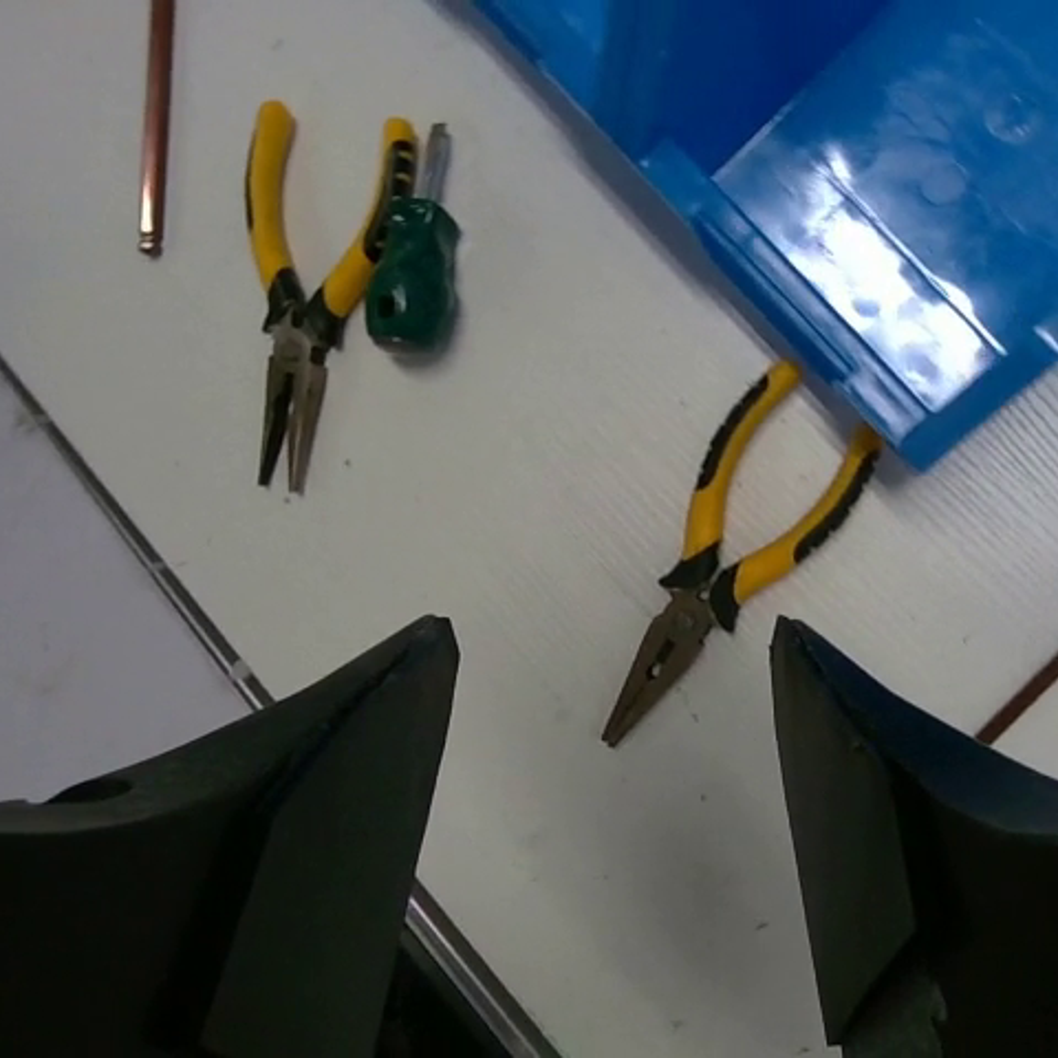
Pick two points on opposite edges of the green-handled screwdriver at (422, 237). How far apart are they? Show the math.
Real size ≈ 3.0 cm
Endpoints: (385, 235), (458, 239)
Apparent size = sqrt((458 - 385)^2 + (239 - 235)^2) = 73 px
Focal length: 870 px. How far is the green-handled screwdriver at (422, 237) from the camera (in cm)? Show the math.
Distance = focal length * real size / apparent size = 870 * 3.0 / 73 = 35.8 cm
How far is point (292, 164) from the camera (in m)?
0.377
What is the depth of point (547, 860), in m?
0.360
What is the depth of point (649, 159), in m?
0.283
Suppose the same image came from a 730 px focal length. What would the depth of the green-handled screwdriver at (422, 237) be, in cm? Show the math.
Distance = focal length * real size / apparent size = 730 * 3.0 / 73 = 30.0 cm
